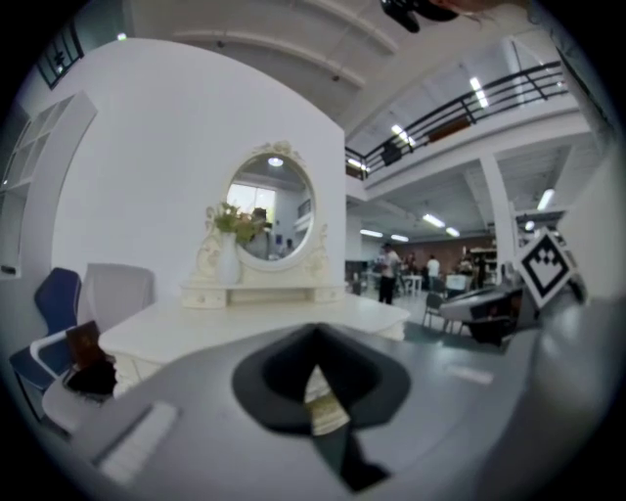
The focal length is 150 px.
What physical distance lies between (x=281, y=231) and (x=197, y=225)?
393mm

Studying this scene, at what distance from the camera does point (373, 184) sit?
283.6 cm

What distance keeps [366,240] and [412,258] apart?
232.8 centimetres

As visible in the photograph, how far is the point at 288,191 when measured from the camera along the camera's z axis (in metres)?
0.75

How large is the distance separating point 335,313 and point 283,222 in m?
0.49

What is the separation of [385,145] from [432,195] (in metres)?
1.61

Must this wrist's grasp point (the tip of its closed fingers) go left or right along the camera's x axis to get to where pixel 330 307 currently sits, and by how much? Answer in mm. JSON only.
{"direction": "right", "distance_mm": 66}

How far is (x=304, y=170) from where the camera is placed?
76.5 cm

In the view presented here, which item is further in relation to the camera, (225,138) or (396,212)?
(396,212)

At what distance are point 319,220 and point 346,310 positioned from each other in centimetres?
48.2

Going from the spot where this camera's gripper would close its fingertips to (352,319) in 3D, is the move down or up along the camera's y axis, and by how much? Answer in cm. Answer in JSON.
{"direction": "down", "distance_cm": 17.4}

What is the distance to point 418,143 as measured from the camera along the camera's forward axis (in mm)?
2164

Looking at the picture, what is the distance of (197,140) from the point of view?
0.52m

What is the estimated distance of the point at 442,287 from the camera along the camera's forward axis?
3595 millimetres

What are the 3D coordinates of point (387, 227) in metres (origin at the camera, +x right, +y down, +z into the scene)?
(2.936, -0.936, 5.328)

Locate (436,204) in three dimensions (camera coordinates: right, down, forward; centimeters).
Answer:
(334.3, -125.3, 317.6)

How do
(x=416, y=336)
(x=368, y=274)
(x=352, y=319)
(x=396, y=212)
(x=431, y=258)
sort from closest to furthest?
(x=352, y=319) → (x=416, y=336) → (x=396, y=212) → (x=368, y=274) → (x=431, y=258)

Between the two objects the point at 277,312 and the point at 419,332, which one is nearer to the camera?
the point at 277,312

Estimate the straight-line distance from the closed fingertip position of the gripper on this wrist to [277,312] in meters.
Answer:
0.44

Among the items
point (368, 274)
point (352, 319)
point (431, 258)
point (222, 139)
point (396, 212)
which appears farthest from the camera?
point (431, 258)

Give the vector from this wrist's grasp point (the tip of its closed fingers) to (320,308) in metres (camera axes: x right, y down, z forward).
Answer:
(0.025, 0.178, 0.463)

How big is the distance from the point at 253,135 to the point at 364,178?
10.220 feet

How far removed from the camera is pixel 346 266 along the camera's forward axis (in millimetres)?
4350

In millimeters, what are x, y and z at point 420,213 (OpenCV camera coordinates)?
(3326, -1167, 3890)

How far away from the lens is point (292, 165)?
0.76 meters

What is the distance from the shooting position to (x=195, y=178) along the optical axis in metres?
0.53
